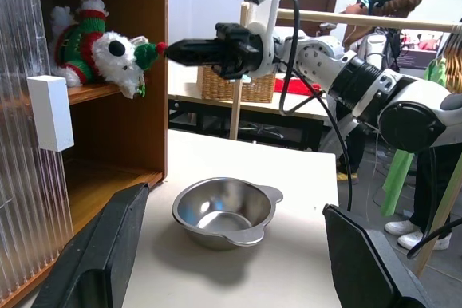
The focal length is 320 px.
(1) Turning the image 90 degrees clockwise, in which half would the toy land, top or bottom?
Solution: top
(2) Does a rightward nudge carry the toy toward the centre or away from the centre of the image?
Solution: toward the centre
